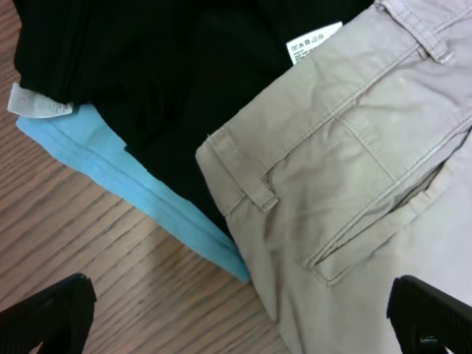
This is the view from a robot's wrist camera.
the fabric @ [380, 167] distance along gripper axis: 9.9 cm
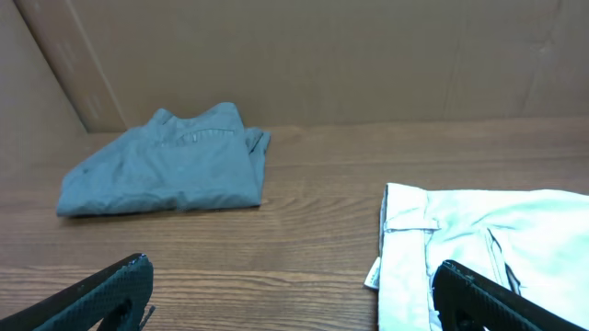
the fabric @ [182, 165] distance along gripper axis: 32.2 cm
